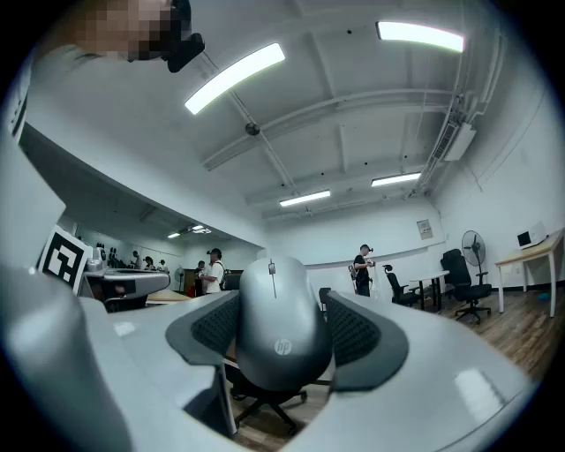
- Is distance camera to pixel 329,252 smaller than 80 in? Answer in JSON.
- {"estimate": false}
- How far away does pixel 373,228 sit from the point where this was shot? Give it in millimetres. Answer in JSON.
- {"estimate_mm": 3676}
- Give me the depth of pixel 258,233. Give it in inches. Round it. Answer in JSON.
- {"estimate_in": 175}
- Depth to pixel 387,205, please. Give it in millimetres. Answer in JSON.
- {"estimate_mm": 3655}
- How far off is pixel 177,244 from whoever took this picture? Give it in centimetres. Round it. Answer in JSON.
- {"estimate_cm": 576}
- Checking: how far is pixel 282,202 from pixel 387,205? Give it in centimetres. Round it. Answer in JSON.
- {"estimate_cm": 344}
